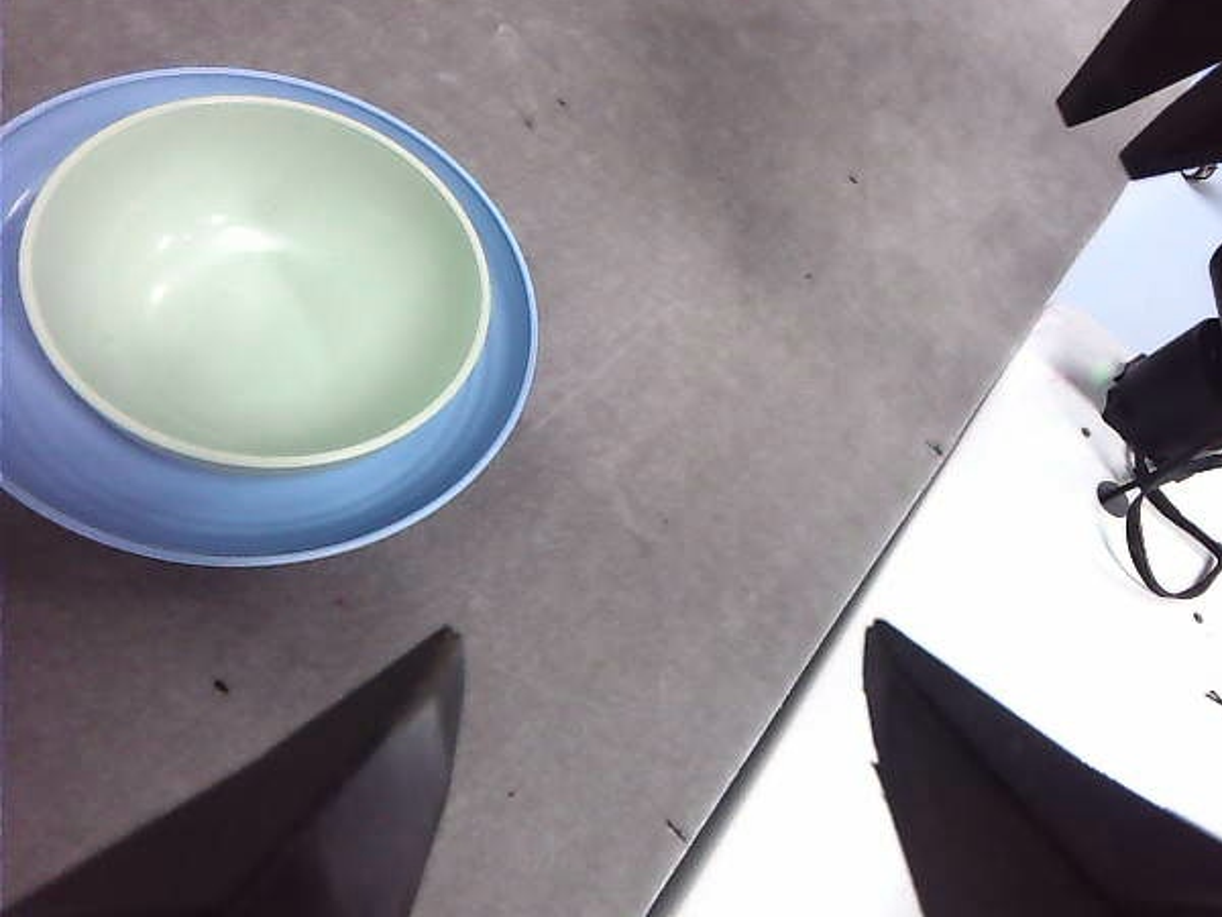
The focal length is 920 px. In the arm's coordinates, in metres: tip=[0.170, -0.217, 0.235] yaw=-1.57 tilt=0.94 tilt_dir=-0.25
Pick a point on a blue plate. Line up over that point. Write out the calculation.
Blue plate: at (133, 498)
Where the gripper would land: (456, 851)
Offset right in the image ≈ -0.107 m
Offset up in the image ≈ 0.082 m
Image right, in the arm's axes = (cos(yaw), sin(yaw)) = (cos(-1.57), sin(-1.57)) = (0.001, -1.000)
Image up, in the arm's axes = (-sin(yaw), cos(yaw)) = (1.000, 0.001)
Move = offset right * image right + offset up * image up = -0.107 * (0.001, -1.000) + 0.082 * (1.000, 0.001) = (0.082, 0.107) m
New position = tip + move = (0.170, -0.217) + (0.082, 0.107) = (0.252, -0.110) m
Length of the move = sqrt(0.082^2 + 0.107^2) = 0.135 m
Lined up before moving (within 0.02 m)? 0.135 >= 0.02, so no
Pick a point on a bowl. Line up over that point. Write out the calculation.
Bowl: at (255, 284)
Where the gripper would land: (456, 851)
Offset right in the image ≈ -0.097 m
Offset up in the image ≈ 0.182 m
Image right, in the arm's axes = (cos(yaw), sin(yaw)) = (cos(-1.57), sin(-1.57)) = (0.001, -1.000)
Image up, in the arm's axes = (-sin(yaw), cos(yaw)) = (1.000, 0.001)
Move = offset right * image right + offset up * image up = -0.097 * (0.001, -1.000) + 0.182 * (1.000, 0.001) = (0.182, 0.097) m
New position = tip + move = (0.170, -0.217) + (0.182, 0.097) = (0.352, -0.120) m
Length of the move = sqrt(0.182^2 + 0.097^2) = 0.206 m
Lined up before moving (within 0.02 m)? 0.206 >= 0.02, so no
